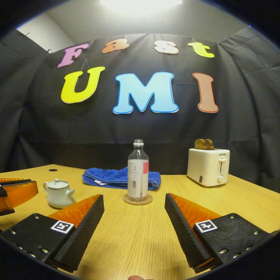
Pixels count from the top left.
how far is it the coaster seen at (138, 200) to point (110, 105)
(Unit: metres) About 0.571 metres.
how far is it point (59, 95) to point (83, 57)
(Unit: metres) About 0.401 metres.
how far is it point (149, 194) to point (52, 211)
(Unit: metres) About 0.299 metres.
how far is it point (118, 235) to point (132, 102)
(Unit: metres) About 0.656 metres.
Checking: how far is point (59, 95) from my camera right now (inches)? About 26.5 inches.
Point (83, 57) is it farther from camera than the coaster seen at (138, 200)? Yes.
